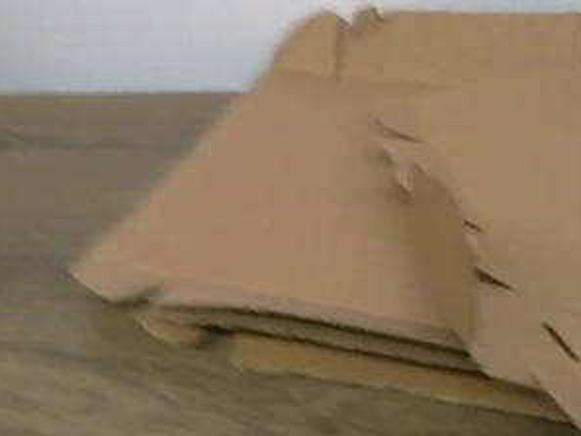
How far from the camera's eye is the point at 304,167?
48.6cm

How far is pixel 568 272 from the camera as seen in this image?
36.3cm

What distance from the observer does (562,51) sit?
53.5cm

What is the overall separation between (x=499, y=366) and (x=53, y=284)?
0.846ft

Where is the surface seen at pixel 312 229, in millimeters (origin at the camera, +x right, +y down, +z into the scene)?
(11, 6, 430)

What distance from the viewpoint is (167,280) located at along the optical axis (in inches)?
15.88

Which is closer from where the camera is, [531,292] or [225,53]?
[531,292]

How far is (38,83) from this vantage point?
685mm

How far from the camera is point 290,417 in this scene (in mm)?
332

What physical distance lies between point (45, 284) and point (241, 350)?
0.135 metres

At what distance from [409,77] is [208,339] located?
0.283 m

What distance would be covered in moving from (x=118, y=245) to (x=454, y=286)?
0.213 metres

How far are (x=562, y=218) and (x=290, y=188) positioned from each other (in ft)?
0.511

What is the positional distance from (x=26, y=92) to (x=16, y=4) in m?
0.086

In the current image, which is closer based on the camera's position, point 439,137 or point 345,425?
point 345,425

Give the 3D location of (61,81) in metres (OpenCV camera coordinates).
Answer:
(-0.209, -0.125, 0.679)

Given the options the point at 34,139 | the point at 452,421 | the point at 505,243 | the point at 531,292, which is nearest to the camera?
the point at 452,421

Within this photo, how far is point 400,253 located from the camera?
1.323 feet

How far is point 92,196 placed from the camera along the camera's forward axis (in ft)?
1.639

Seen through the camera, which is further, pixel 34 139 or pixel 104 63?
pixel 104 63

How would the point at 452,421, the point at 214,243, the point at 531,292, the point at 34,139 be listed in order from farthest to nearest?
the point at 34,139 → the point at 214,243 → the point at 531,292 → the point at 452,421

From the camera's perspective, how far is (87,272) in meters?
0.389

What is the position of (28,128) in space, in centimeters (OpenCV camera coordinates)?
(-21.1, -7.2, 59.9)
